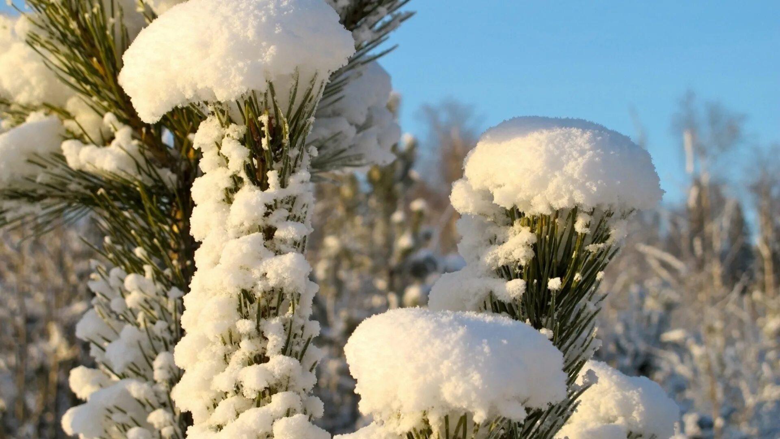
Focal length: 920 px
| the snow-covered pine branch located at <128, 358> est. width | 0.06 metres |
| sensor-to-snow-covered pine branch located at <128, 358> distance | 0.54 metres |
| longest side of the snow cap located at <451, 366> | 0.08 metres |
